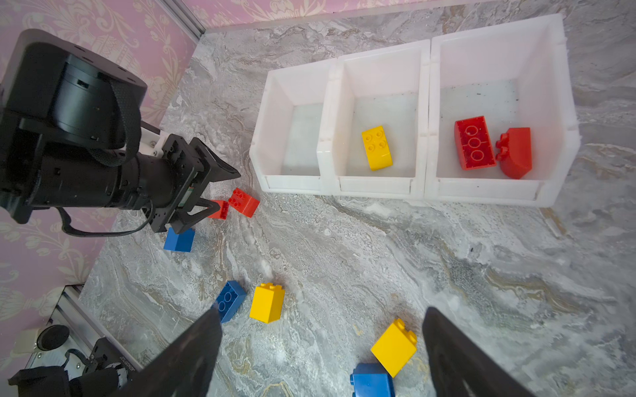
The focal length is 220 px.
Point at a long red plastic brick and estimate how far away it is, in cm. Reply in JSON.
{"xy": [474, 142], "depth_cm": 28.2}
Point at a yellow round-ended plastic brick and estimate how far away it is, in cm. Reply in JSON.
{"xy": [377, 147], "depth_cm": 32.2}
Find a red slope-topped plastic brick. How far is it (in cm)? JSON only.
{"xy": [514, 153], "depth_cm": 24.9}
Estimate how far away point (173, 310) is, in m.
0.404
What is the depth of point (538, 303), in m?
0.233
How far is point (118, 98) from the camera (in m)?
0.175
